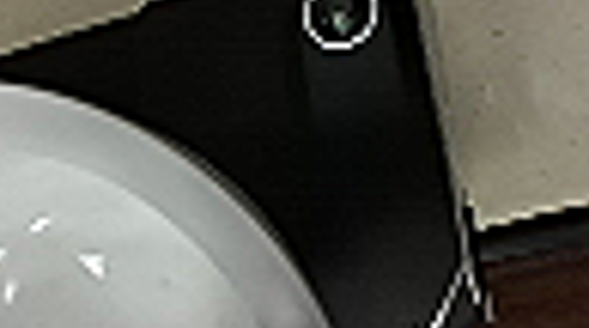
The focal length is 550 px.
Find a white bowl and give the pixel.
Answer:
[3,306]

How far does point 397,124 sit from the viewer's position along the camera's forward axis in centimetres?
41.2

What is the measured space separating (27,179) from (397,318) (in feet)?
1.012

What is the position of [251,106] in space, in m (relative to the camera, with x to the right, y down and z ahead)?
(-0.034, -0.045, 0.429)

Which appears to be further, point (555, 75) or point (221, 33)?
point (555, 75)

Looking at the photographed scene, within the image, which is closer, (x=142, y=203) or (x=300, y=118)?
(x=142, y=203)

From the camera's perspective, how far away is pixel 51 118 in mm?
155

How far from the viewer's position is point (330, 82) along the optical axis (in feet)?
1.381

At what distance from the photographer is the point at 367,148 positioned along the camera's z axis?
41.3 centimetres

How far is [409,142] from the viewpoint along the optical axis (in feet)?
1.344

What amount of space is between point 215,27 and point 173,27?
0.119 ft

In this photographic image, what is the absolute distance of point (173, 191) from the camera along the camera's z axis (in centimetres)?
16.2

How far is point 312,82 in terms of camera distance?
423mm

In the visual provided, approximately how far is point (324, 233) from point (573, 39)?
0.371 meters

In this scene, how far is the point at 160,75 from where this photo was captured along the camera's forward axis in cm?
44.3

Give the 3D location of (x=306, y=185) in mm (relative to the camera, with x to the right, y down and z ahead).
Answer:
(8, 16, 417)

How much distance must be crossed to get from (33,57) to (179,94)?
9.56 inches
